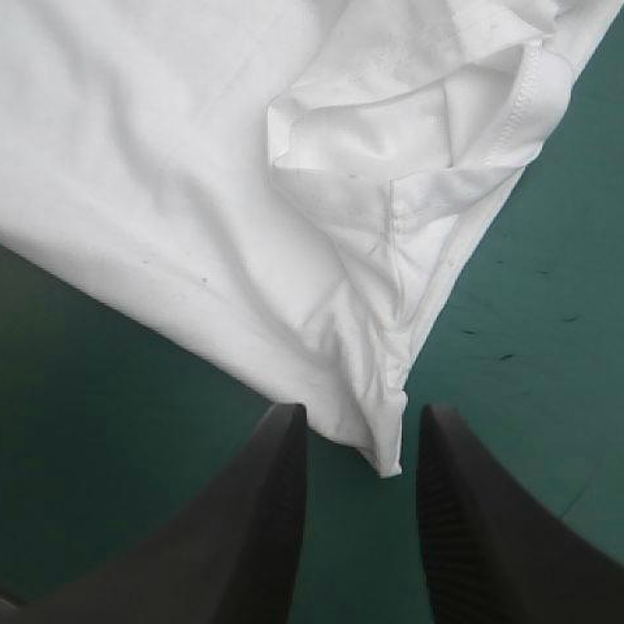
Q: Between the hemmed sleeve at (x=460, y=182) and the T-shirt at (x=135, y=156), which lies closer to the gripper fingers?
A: the hemmed sleeve
